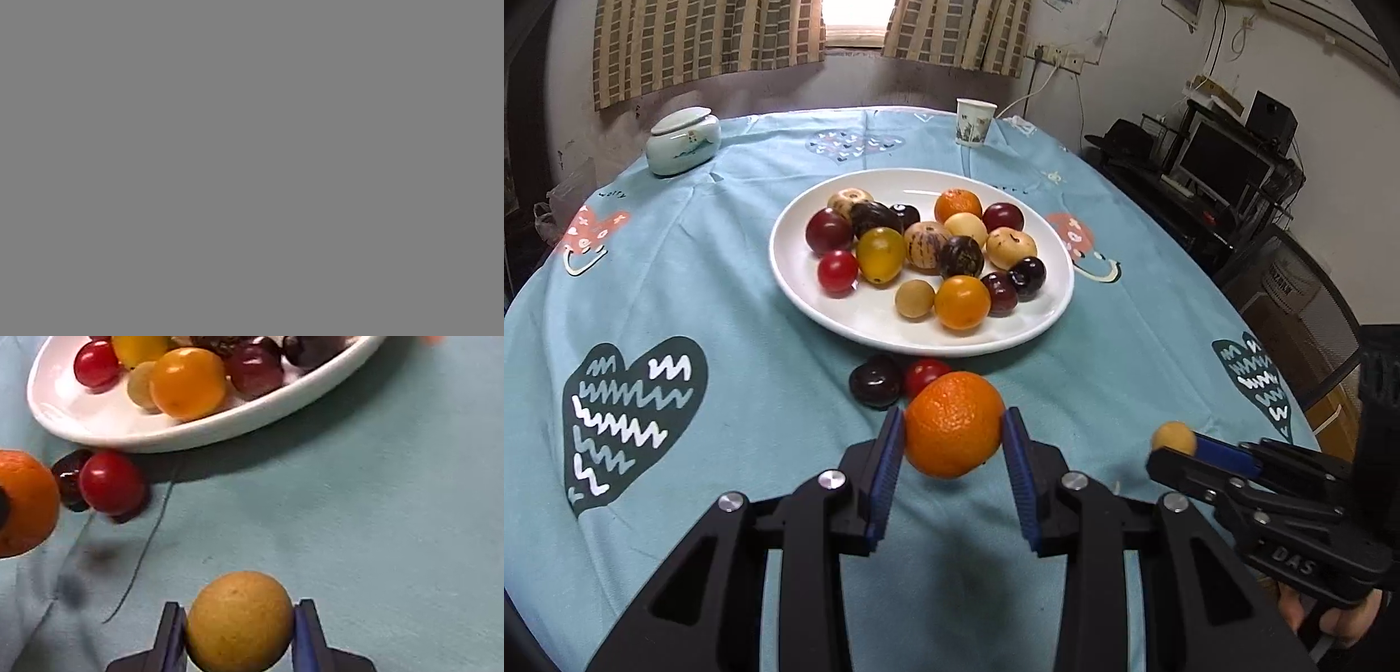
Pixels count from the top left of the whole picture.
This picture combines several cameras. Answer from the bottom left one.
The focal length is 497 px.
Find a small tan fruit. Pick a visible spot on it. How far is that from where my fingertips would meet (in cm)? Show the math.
Where the fingertips would meet: at (246, 628), depth ≈ 12.9 cm
Small tan fruit: at (239, 624), depth ≈ 10.8 cm
Forward = object depth - fingertip depth = 10.8 - 12.9 = -2.1 cm
Right of the fingertips ≈ -0.2 cm
Down from the fingertips ≈ -0.7 cm
Distance = sqrt(forward^2 + right^2 + down^2) = sqrt((-2.1)^2 + (-0.2)^2 + (-0.7)^2) = 2.2 cm
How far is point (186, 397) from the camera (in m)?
0.242
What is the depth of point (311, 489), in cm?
21.6
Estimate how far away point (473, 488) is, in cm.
18.7
